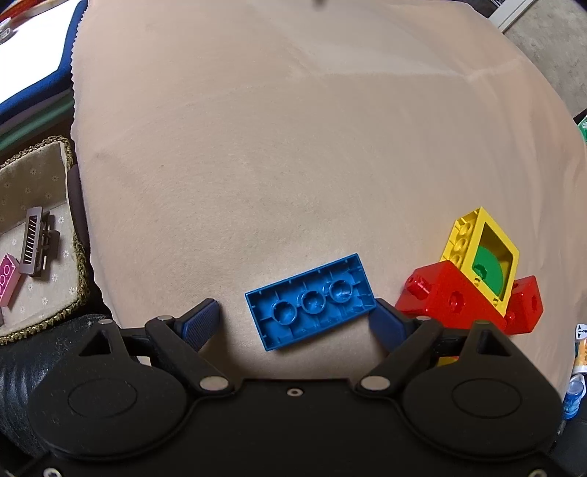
Estimate the camera's range to the blue brick near 290,310. (in cm) Return JSON.
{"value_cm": 14}

How long do you think the blue brick near 290,310 is (cm)? Return JSON.
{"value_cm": 6}

Can the hand, opened 7 centimetres, get around the blue brick near 290,310? Return JSON.
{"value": true}

What's the distance from my viewpoint to the beige blanket near 253,143 (cm)? Return JSON.
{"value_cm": 18}

Kindly provide the distance between the blue brick near 290,310 and the beige blanket near 253,143. (in cm) Return JSON.
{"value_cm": 11}

